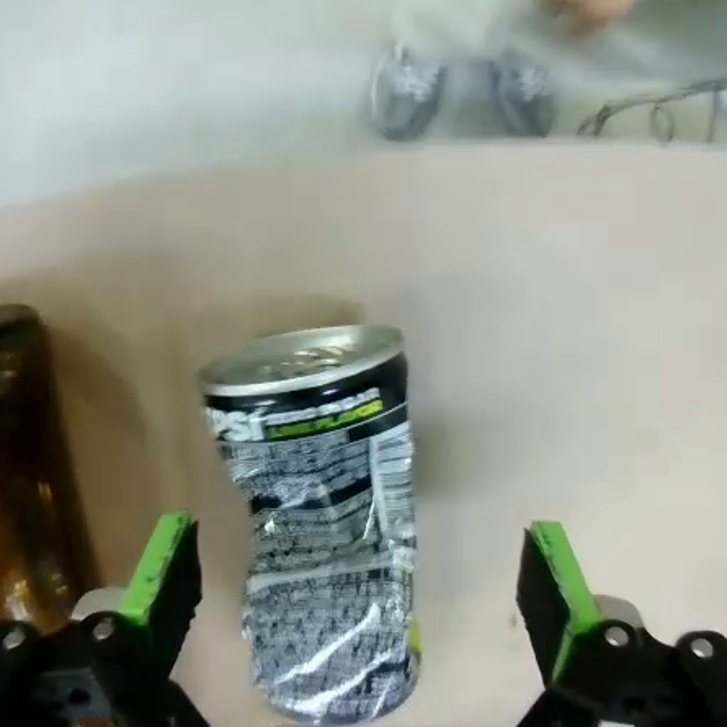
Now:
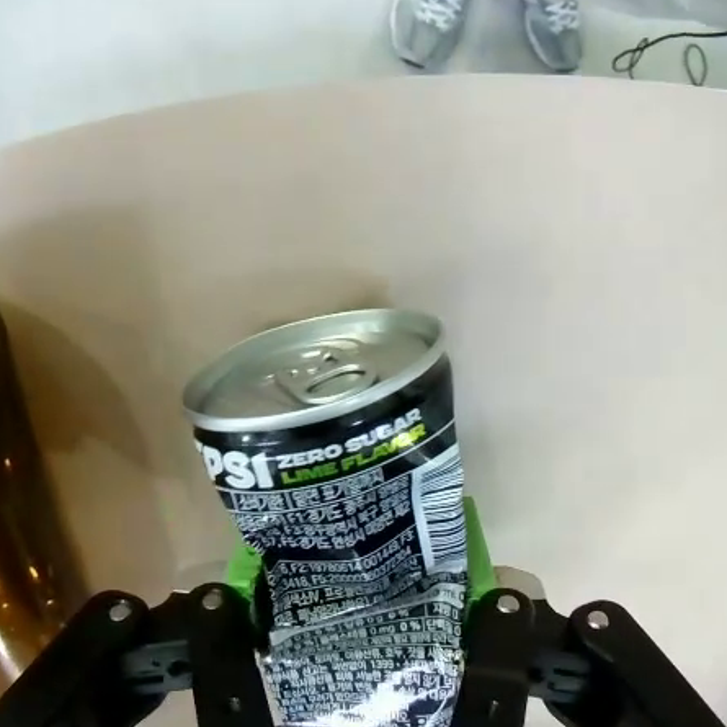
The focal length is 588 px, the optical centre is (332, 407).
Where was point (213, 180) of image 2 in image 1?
[224, 227]
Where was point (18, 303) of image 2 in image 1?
[62, 321]
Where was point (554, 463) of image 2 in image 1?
[507, 462]
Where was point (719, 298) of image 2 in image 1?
[645, 318]
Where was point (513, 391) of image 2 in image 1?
[468, 399]
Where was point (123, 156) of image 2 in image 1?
[154, 206]
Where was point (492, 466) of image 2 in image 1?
[453, 465]
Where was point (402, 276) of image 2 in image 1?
[373, 304]
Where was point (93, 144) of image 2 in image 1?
[130, 196]
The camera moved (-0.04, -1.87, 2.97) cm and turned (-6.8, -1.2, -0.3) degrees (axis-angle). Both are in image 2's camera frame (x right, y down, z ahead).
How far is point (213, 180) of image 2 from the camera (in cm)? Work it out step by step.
Same point in image 1: (224, 227)
Lens distortion: too large to triangulate
Depth ≈ 11.6 cm
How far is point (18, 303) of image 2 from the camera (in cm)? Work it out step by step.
Same point in image 1: (62, 321)
Lens distortion: too large to triangulate
Depth ≈ 12.1 cm
